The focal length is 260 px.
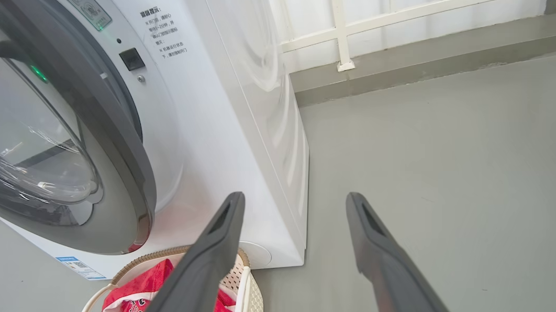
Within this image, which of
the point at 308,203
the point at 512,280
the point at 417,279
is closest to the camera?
the point at 417,279

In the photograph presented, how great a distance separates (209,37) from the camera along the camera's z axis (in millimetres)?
314

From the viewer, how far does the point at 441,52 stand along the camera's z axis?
3.706ft

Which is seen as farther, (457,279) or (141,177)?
(457,279)

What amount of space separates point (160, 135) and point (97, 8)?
0.17 m

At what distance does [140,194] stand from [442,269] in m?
0.56

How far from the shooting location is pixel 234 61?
374 mm

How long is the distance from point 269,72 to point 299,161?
0.826 ft

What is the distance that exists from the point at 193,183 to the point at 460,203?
606mm

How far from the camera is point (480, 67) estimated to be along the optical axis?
3.557ft

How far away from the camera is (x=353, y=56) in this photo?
133.7 cm

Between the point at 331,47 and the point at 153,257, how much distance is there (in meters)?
1.20

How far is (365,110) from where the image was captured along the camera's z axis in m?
1.09

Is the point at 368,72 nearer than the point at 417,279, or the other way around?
the point at 417,279

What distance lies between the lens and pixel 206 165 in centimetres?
39.9

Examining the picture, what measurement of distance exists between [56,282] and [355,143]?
1.10 meters

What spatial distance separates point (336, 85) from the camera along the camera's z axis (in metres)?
1.20

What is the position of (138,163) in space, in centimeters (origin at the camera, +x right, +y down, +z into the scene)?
(-18.7, 1.0, 35.3)

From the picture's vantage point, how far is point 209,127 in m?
0.36

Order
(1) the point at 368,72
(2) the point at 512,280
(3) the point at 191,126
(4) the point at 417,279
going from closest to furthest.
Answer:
(4) the point at 417,279
(3) the point at 191,126
(2) the point at 512,280
(1) the point at 368,72

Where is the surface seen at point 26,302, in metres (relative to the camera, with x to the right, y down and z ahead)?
(-0.804, 0.465, 0.773)

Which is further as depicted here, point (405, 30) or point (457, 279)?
point (405, 30)

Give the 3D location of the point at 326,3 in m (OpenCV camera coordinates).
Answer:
(0.218, -0.671, 1.181)
